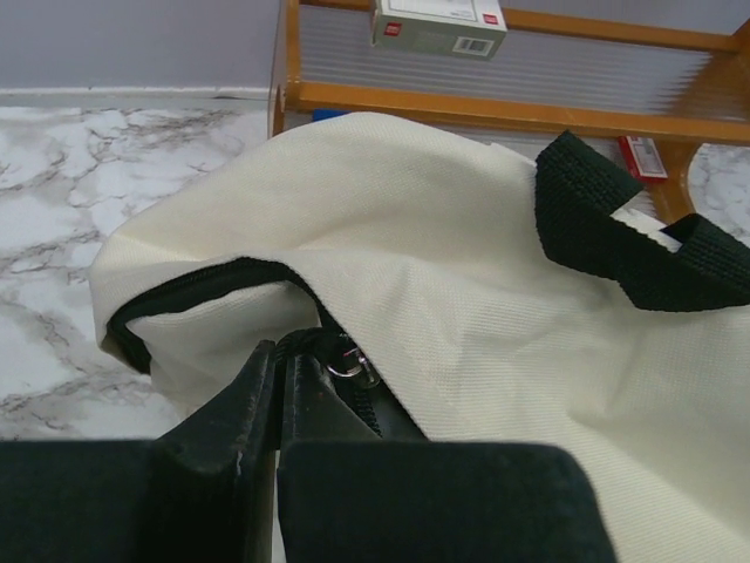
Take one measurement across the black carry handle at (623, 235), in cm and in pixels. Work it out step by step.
Physical span ≈ 6.3 cm
Edge pixels: (535, 181), (736, 305)
Apparent span = √((736 - 535)² + (305 - 181)²) = 236 px
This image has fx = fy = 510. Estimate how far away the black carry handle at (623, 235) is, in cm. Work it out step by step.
Depth = focal length × physical span / apparent span = 510 × 6.3 / 236 = 13.6 cm
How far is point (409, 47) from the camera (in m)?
0.439
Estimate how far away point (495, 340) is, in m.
0.157
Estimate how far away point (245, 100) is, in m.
0.601
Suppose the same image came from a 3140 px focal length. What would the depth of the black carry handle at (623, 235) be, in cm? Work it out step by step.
Depth = focal length × physical span / apparent span = 3140 × 6.3 / 236 = 83.8 cm
